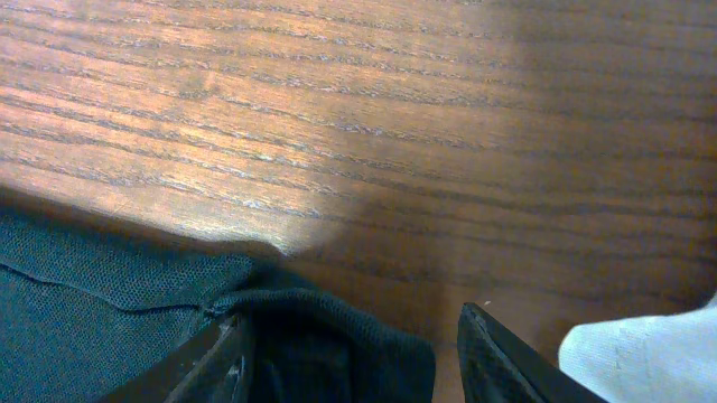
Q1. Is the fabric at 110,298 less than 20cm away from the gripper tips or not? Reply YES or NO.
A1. YES

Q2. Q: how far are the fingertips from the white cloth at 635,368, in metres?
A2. 0.070m

